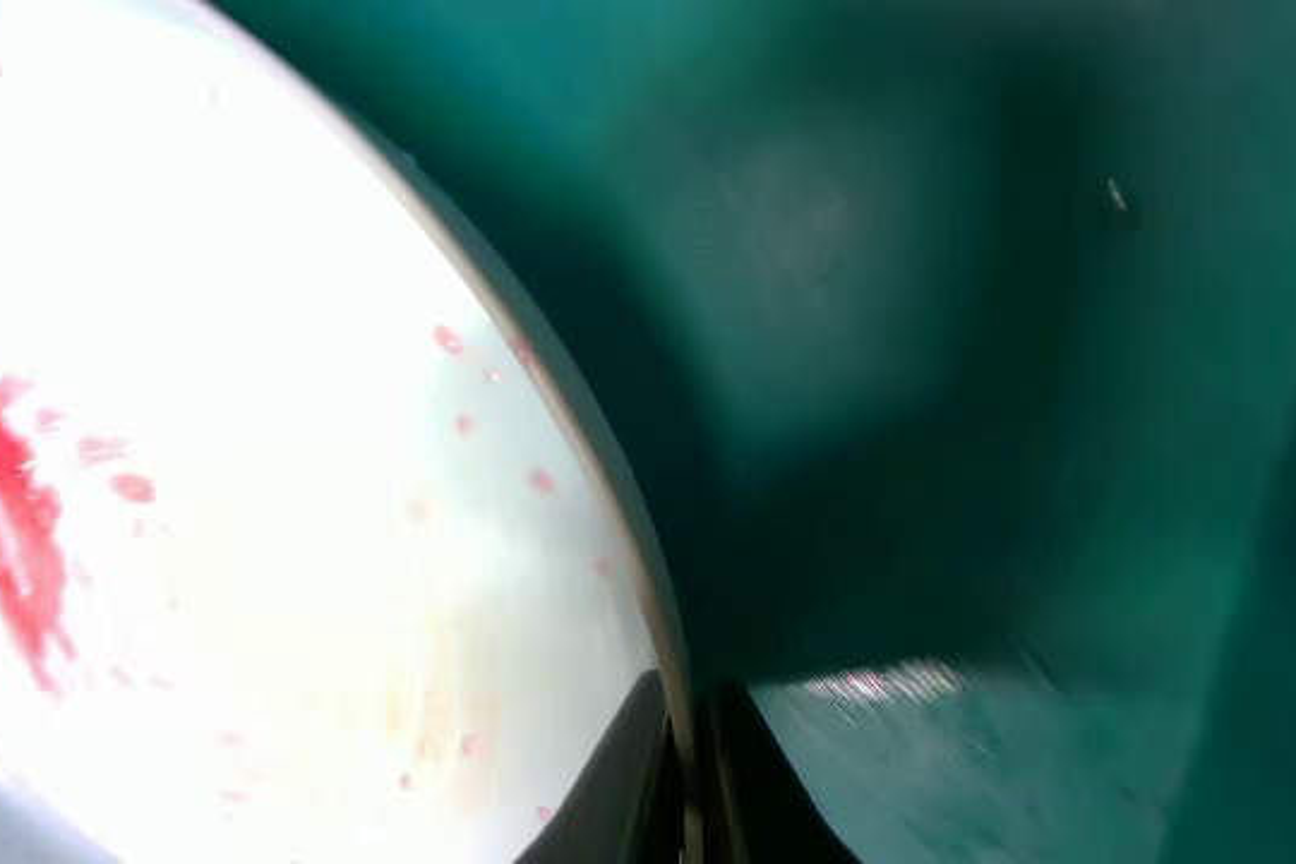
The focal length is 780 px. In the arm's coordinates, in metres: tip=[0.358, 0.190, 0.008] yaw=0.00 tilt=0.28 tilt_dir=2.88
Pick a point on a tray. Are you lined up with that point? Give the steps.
Tray: pixel (1078, 361)
Where the gripper would land: (711, 651)
Gap right in the image ≈ 0.039 m
Gap up in the image ≈ 0.044 m
Image right, in the arm's axes = (cos(yaw), sin(yaw)) = (cos(0.00), sin(0.00)) = (1.000, 0.000)
Image up, in the arm's axes = (-sin(yaw), cos(yaw)) = (0.000, 1.000)
Move = gap right * image right + gap up * image up = 0.039 * (1.000, 0.000) + 0.044 * (0.000, 1.000) = (0.039, 0.044) m
Target = tip + move = (0.358, 0.190) + (0.039, 0.044) = (0.397, 0.234) m
Distance to move = sqrt(0.039^2 + 0.044^2) = 0.059 m
Lined up (within 0.02 m)? 0.059 >= 0.02, so no
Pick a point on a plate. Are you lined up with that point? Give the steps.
Plate: pixel (241, 481)
Where the gripper would land: (711, 651)
Gap right in the image ≈ -0.072 m
Gap up in the image ≈ 0.017 m
Image right, in the arm's axes = (cos(yaw), sin(yaw)) = (cos(0.00), sin(0.00)) = (1.000, 0.000)
Image up, in the arm's axes = (-sin(yaw), cos(yaw)) = (0.000, 1.000)
Move = gap right * image right + gap up * image up = -0.072 * (1.000, 0.000) + 0.017 * (0.000, 1.000) = (-0.072, 0.017) m
Target = tip + move = (0.358, 0.190) + (-0.072, 0.017) = (0.286, 0.207) m
Distance to move = sqrt((-0.072)^2 + 0.017^2) = 0.074 m
Lined up (within 0.02 m)? 0.074 >= 0.02, so no
